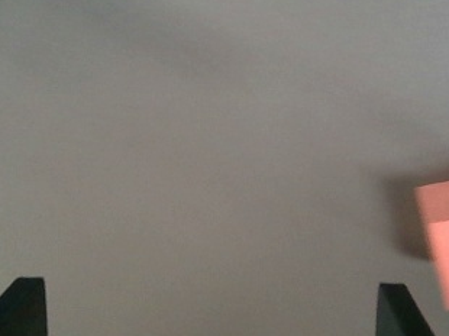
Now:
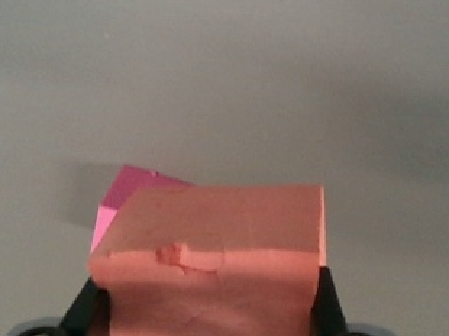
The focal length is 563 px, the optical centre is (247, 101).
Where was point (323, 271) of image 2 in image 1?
on the gripper
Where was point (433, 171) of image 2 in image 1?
[115, 34]
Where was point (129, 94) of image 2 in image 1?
out of view
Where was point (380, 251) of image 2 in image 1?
[56, 120]
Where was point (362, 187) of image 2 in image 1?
[45, 37]
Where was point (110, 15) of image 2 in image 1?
out of view
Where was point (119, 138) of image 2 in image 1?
out of view
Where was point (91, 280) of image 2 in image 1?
on the gripper
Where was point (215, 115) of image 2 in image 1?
out of view
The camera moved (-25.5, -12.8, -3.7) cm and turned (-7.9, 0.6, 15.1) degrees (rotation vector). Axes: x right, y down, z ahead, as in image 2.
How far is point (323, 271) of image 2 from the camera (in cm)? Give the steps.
Same point in image 1: it moves with the camera, so can't triangulate
Depth ~ 15.5 cm
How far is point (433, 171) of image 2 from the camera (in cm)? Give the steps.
Same point in image 1: (115, 34)
Lens distortion: small
With the camera's turn undone = (115, 34) rotated by (7.9, -0.6, -15.1) degrees = (82, -7)
Disparity in x = 82 - 433 = -351 px
Pixels from centre = 82 - 247 = -165 px
Depth = (focal length * move right - pixels from centre * move ahead) / disparity = (563 * (-25.5) - (-165) * (-3.7)) / (-351) = (-14356.5 - 610.5) / (-351) = -14967 / (-351) = 42.6 cm
